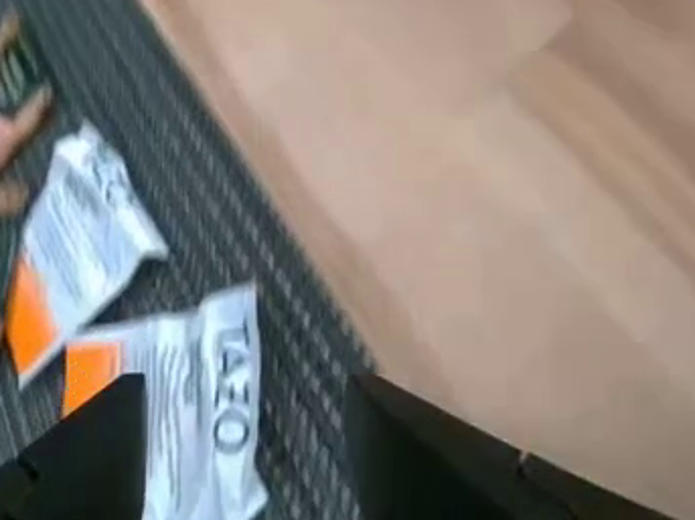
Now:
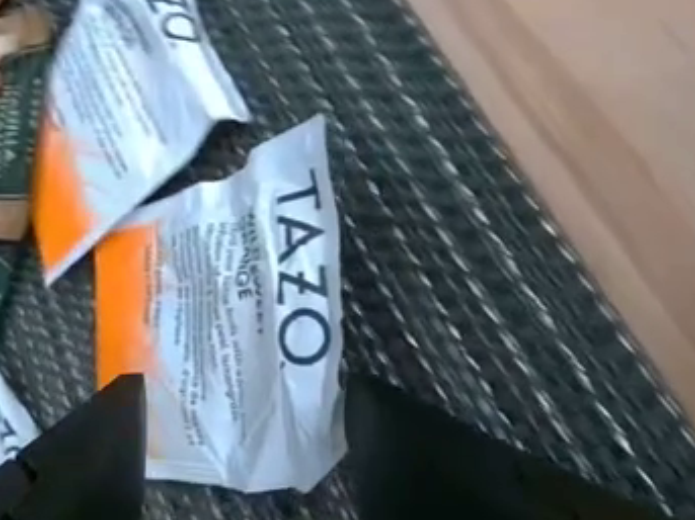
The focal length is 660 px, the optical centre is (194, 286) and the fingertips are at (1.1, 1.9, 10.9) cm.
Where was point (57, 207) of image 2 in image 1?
[27, 326]
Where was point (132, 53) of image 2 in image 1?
[85, 215]
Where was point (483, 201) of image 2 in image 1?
[327, 343]
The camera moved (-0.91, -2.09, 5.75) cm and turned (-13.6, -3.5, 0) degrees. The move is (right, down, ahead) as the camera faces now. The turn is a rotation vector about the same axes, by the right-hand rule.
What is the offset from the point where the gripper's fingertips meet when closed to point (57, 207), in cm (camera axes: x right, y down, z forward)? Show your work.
In image 1: (27, 326)
Lens distortion: small
Without the rotation = (27, 326) rotated by (13.6, 3.5, 0) degrees = (67, 169)
Parallax in y = 169 − 207 = -38 px
Pixels from centre = 169 − 286 = -117 px
Depth = (focal length × move down − pixels from centre × move ahead) / parallax = (660 × (-2.09) − (-117) × 5.75) / (-38) = (-1379.4 − (-672.75)) / (-38) = -706.65 / (-38) = 18.6 cm
Right of the camera = (x − centre x) × depth / focal length = (57 − 194) × 18.6 / 660 = -3.9 cm
Down from the camera = (y − centre y) × depth / focal length = (207 − 286) × 18.6 / 660 = -2.2 cm
From the fingertips = (right, down, depth) − fingertips = (-3.9, -2.2, 18.6) − (1.1, 1.9, 10.9) = (-5.0, -4.1, 7.7) cm
Would the fingertips close on that exact spot? no
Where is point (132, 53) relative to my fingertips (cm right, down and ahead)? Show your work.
In image 1: (85, 215)
Lens distortion: small
Without the rotation = (85, 215) rotated by (13.6, 3.5, 0) degrees = (121, 50)
Parallax in x = 121 − 132 = -11 px
Pixels from centre = 121 − 194 = -73 px
Depth = (focal length × move right − pixels from centre × move ahead) / parallax = (660 × (-0.91) − (-73) × 5.75) / (-11) = (-600.6 − (-419.75)) / (-11) = -180.85 / (-11) = 16.4 cm
Right of the camera = (x − centre x) × depth / focal length = (132 − 194) × 16.4 / 660 = -1.5 cm
Down from the camera = (y − centre y) × depth / focal length = (53 − 286) × 16.4 / 660 = -5.8 cm
From the fingertips = (right, down, depth) − fingertips = (-1.5, -5.8, 16.4) − (1.1, 1.9, 10.9) = (-2.6, -7.7, 5.5) cm
Would the fingertips close on that exact spot? no
